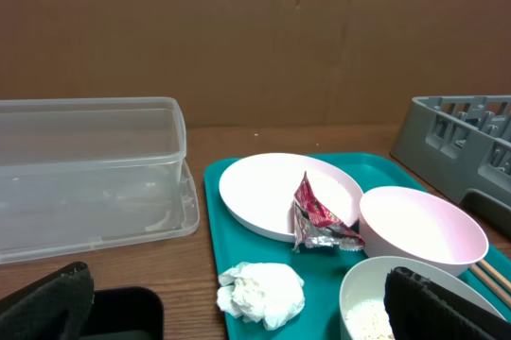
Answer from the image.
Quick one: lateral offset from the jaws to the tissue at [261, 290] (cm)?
From here, 1.8 centimetres to the right.
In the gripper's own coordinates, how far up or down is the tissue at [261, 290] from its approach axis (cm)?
It's 12.4 centimetres down in the gripper's frame.
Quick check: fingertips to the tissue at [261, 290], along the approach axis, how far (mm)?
Still 110 millimetres.
